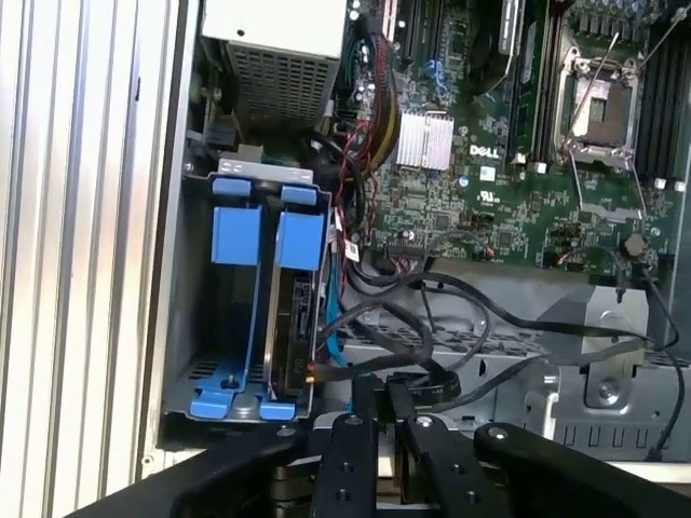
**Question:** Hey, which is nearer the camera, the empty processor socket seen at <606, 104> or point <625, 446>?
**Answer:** Should be point <625, 446>.

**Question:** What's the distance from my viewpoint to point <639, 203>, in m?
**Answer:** It's about 0.380 m away.

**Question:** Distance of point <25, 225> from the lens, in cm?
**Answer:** I'd say 32.0 cm.

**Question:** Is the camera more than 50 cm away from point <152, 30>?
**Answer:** No

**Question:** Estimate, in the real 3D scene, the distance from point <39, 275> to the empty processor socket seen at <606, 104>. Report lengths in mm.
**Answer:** Looks like 488 mm.

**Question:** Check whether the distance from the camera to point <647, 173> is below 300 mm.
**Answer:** No

